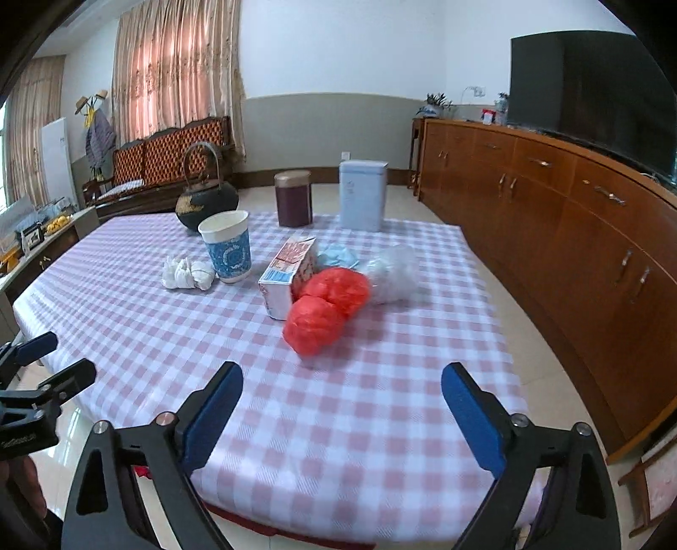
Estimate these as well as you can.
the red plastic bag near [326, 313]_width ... 0.053 m
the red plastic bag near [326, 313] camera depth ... 0.224 m
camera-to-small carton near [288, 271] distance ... 0.269 m
